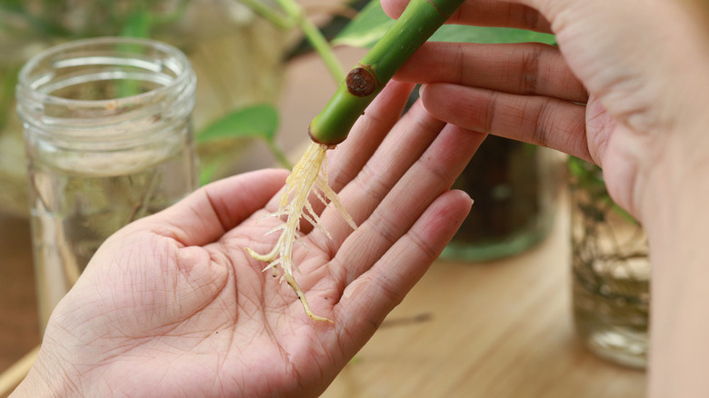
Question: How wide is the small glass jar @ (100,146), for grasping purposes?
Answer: My estimate is 8.0 cm.

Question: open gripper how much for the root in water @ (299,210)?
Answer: I'd say 3.4 cm.

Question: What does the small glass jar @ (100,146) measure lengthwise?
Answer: I'd say 12.9 cm.

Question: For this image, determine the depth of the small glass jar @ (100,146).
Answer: 46.1 cm.

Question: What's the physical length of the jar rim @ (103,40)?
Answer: 7.4 cm end to end.

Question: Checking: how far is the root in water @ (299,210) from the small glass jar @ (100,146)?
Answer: ~10.3 cm

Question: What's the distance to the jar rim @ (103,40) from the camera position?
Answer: Close to 50.2 cm.

